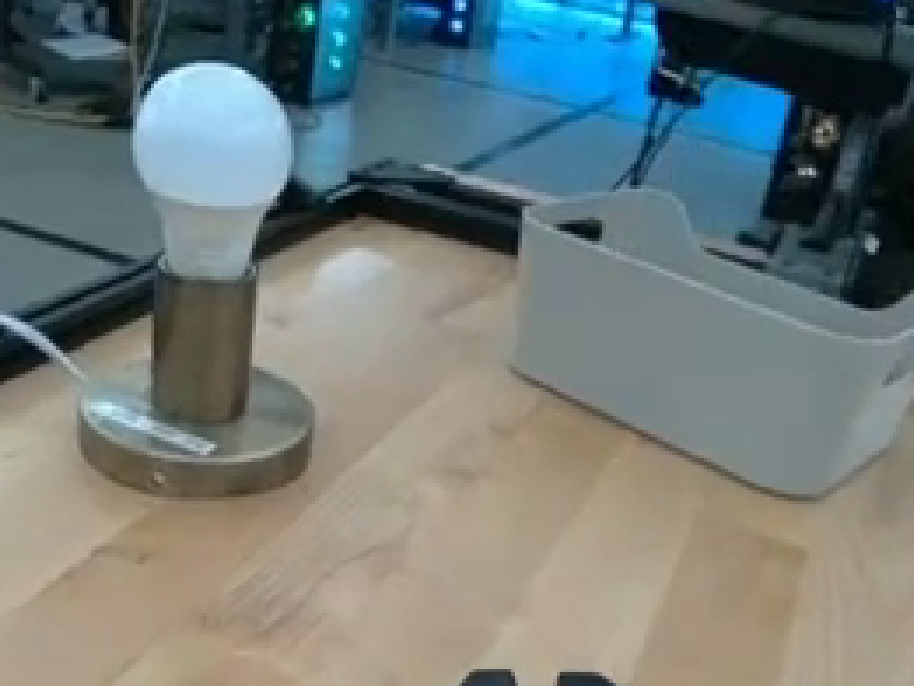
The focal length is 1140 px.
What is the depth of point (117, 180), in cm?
364.9
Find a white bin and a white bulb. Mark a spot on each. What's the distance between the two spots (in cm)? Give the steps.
White bin: at (765, 376), depth ~ 50.2 cm
White bulb: at (215, 148), depth ~ 40.4 cm
Offset in the image plane ~ 23.5 cm
Depth offset = 50.2 - 40.4 = 9.8 cm
Total distance = sqrt(offset in the image plane**2 + depth offset**2) = sqrt(23.5**2 + 9.8**2) = 25.5 cm
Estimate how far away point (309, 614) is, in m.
0.392
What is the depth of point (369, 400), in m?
0.550
